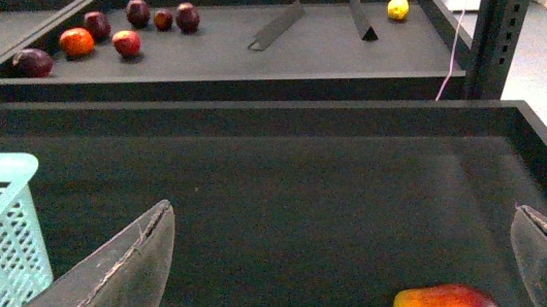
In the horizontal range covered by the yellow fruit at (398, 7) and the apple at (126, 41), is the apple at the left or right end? Left.
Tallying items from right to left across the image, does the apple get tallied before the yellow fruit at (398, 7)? No.
